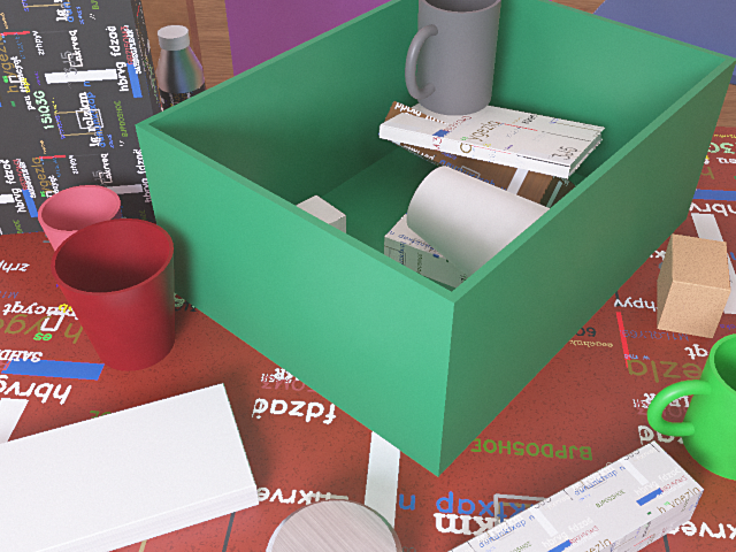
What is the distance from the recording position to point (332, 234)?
52.1cm

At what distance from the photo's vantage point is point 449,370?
512mm

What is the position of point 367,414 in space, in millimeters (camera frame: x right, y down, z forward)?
(0, 102, 608)

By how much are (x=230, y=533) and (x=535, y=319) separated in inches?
10.22

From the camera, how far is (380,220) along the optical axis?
0.805m

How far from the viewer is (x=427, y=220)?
675 millimetres

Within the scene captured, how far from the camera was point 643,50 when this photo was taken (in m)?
0.743

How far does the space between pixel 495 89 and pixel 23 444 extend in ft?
1.900

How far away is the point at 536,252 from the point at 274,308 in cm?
20.4

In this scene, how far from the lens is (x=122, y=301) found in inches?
23.52

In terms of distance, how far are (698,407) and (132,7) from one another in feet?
1.754

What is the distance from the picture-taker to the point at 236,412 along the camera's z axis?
2.066 feet

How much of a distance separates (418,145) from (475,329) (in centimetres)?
28.0

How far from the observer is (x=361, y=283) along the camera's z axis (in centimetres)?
52.6

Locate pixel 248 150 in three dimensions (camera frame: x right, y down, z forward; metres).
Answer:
(-0.104, -0.110, 0.720)

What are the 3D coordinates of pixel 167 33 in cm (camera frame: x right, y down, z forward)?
(-19.9, -24.0, 81.3)

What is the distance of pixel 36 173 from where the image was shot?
0.754 m
